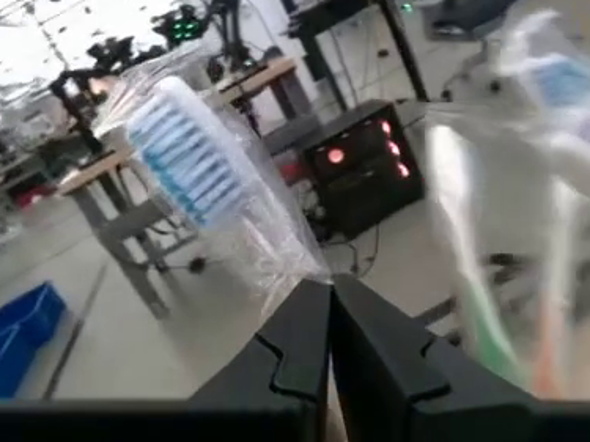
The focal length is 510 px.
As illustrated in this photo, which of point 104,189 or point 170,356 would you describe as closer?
point 170,356

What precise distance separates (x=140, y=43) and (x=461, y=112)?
180.3 cm

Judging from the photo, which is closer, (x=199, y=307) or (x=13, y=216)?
(x=199, y=307)

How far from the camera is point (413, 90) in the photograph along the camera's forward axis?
319.5cm

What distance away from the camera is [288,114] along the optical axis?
2.703 m

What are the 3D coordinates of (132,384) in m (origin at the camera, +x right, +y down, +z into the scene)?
(-0.684, 0.688, 2.145)

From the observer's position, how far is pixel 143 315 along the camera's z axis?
8.814ft

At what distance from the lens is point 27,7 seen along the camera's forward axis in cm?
339.6

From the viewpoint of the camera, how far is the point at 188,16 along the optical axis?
2.495 metres

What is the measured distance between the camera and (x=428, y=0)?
309.1 cm

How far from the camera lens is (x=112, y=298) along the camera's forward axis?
122.89 inches

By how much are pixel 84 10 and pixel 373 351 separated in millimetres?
3943

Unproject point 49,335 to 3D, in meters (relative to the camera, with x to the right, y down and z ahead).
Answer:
(-1.468, 0.685, 3.008)

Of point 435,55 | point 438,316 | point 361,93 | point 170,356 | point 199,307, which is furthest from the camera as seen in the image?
point 435,55

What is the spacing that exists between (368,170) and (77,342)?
5.978 feet

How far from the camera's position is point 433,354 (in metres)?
0.071

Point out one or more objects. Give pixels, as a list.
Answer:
- wrapped toothbrush (199,172)
